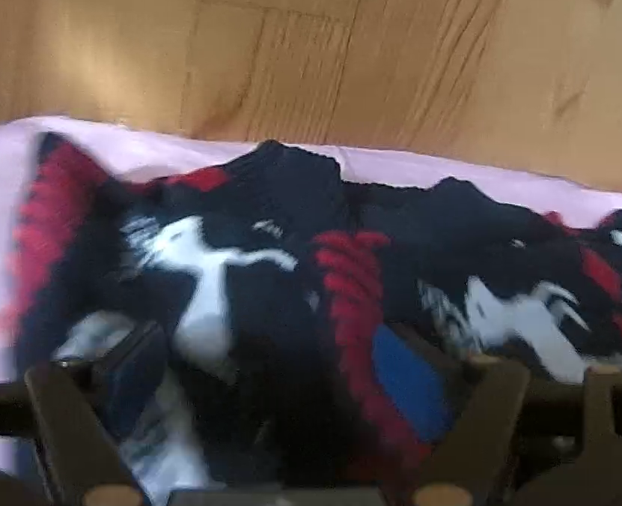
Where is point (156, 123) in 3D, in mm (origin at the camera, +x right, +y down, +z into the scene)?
(-82, -68, 285)

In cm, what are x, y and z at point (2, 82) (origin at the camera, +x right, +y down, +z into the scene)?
(-15.8, -8.5, 24.6)

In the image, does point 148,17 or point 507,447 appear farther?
point 148,17

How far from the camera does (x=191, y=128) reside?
0.29 m

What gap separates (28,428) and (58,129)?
217mm

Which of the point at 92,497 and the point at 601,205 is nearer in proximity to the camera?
the point at 92,497

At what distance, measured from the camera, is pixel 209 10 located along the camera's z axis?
0.25 metres

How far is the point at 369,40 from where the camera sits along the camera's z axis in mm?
285

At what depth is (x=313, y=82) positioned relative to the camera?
0.29m

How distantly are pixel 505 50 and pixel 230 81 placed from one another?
16.6 cm

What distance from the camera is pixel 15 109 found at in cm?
25.7

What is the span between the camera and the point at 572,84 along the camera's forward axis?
0.34 m

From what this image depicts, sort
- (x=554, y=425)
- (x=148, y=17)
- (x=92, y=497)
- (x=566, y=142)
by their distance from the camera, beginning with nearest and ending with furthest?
(x=92, y=497) → (x=554, y=425) → (x=148, y=17) → (x=566, y=142)

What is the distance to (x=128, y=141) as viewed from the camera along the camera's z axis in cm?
26.8

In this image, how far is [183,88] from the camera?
278 millimetres

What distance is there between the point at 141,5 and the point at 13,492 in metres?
0.24

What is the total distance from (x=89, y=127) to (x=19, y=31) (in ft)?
0.20

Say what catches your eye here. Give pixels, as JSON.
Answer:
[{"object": "small black garment", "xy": [264, 273]}]
